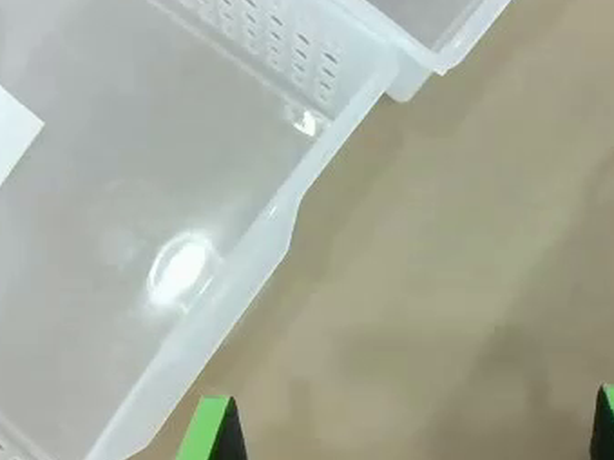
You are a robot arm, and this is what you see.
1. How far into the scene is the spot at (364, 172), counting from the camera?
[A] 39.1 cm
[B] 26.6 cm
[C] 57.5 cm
B
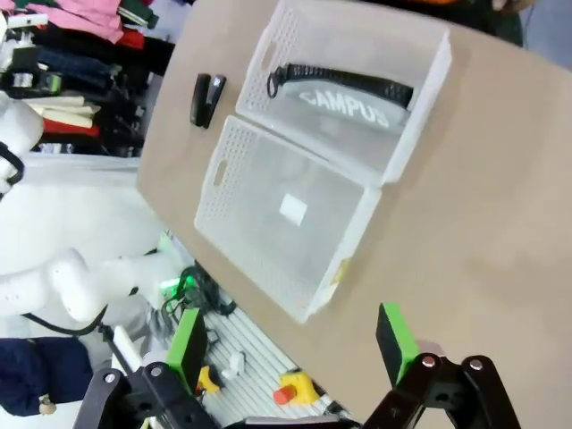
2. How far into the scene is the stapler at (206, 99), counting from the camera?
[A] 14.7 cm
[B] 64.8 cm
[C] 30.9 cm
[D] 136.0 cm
B
